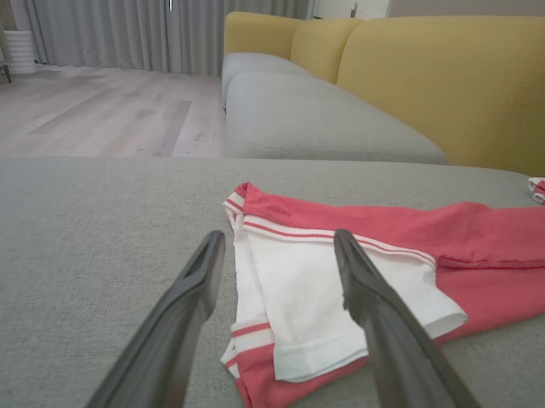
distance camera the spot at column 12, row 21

2.36 m

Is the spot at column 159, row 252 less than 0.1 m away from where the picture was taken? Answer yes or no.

No

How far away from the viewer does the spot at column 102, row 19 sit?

2.98 m

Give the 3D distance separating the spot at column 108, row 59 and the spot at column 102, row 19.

0.39 m

